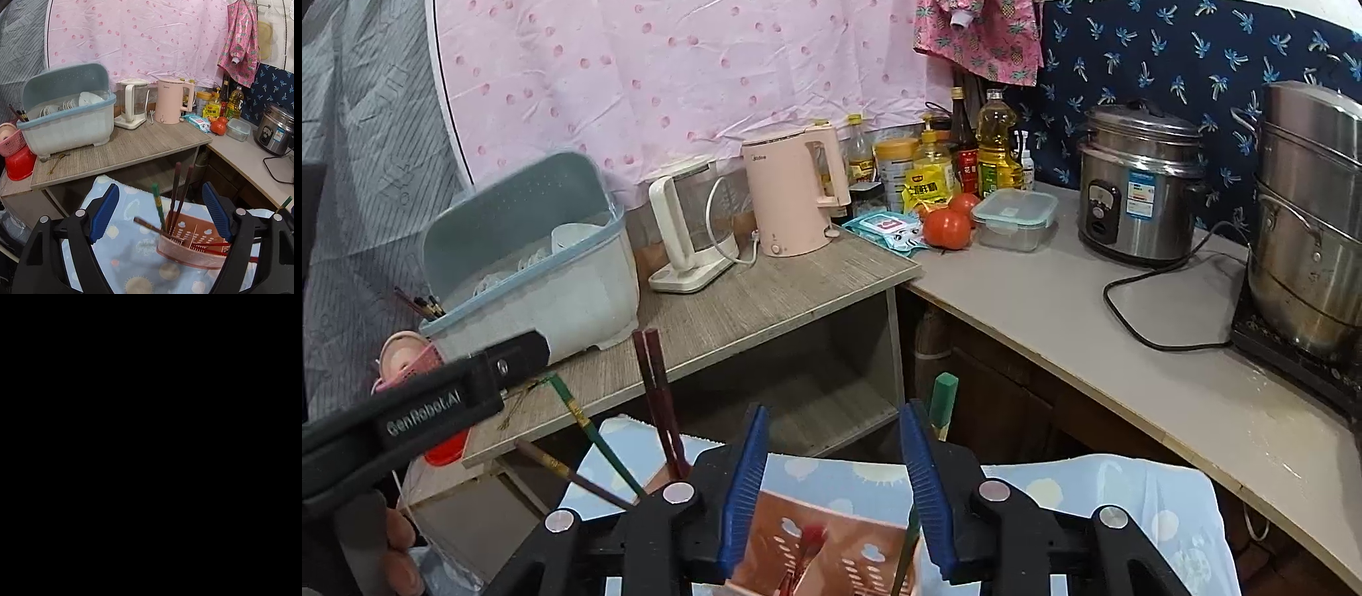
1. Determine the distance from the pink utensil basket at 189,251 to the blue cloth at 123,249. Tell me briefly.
About 18.6 centimetres apart.
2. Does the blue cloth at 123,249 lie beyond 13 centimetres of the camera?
yes
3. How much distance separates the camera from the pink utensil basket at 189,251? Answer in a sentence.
Its depth is about 17.4 centimetres.
